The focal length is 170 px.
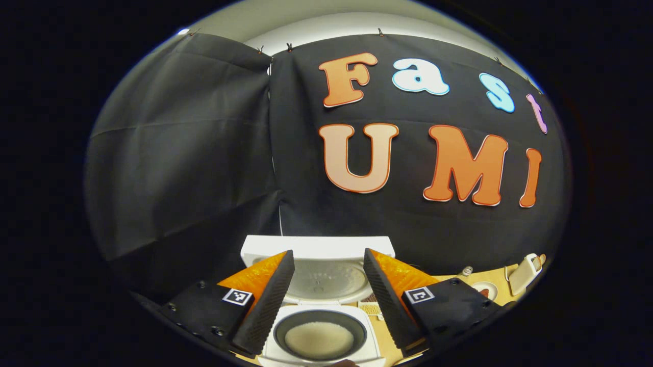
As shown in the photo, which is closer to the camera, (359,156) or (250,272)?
(250,272)

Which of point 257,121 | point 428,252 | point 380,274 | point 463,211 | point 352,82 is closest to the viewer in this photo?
point 380,274

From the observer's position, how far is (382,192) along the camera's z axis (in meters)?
0.611

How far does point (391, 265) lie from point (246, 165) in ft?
2.501

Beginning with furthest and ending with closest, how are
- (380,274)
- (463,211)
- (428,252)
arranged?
(428,252) > (463,211) > (380,274)

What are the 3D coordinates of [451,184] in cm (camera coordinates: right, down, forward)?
(45.0, -0.6, 45.7)

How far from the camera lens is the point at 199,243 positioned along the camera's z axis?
45.8cm

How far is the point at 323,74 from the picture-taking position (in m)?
0.667

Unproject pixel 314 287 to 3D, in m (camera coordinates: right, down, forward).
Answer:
(-0.025, 0.239, 0.276)

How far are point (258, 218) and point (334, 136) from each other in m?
0.609

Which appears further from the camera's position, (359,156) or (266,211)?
(266,211)

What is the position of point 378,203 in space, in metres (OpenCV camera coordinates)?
(0.209, 0.081, 0.625)

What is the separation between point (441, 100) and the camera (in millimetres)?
415

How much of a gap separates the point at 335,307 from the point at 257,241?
291 mm

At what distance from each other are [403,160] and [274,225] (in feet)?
2.619

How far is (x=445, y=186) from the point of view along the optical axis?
47.0 centimetres

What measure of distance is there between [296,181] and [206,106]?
627mm

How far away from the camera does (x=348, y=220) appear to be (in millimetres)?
715

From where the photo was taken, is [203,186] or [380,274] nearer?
[380,274]

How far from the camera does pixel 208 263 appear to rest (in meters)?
0.485

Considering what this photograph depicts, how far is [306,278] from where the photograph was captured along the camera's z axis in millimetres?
257

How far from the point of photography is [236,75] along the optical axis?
57.5 centimetres

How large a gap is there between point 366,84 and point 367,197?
563mm
